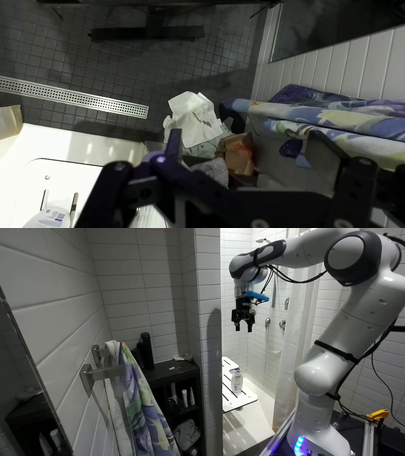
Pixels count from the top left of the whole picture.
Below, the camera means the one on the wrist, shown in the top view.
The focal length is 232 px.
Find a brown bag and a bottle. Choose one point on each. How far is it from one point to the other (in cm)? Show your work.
Brown bag: pixel (237, 151), depth ≈ 115.1 cm
Bottle: pixel (50, 218), depth ≈ 68.3 cm
Offset in the image plane ≈ 63.2 cm
Depth offset = 115.1 - 68.3 = 46.8 cm
Total distance = √(offset in the image plane² + depth offset²) = √(63.2² + 46.8²) = 78.6 cm
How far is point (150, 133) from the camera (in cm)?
124.9
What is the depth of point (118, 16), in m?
1.17
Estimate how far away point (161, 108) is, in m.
1.27
